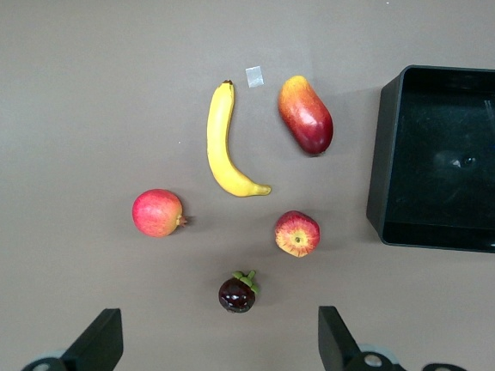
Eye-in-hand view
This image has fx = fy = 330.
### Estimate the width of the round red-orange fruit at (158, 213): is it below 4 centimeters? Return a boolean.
False

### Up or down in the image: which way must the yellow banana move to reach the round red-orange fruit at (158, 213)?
Down.

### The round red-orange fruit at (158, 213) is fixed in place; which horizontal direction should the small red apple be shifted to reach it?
Left.

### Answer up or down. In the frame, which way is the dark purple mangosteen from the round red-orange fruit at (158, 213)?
Down.

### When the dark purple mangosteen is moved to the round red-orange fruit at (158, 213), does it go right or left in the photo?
Left.

